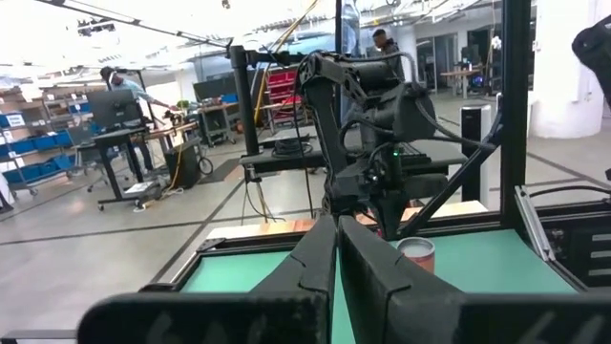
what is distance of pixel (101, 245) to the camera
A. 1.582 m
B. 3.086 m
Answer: B
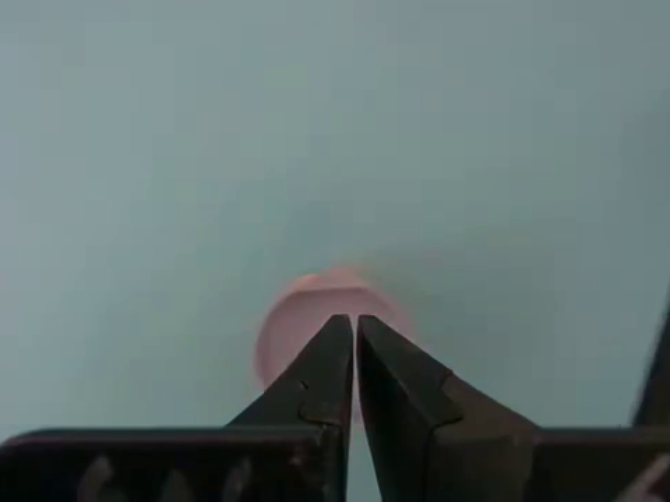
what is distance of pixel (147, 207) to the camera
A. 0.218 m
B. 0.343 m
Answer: A
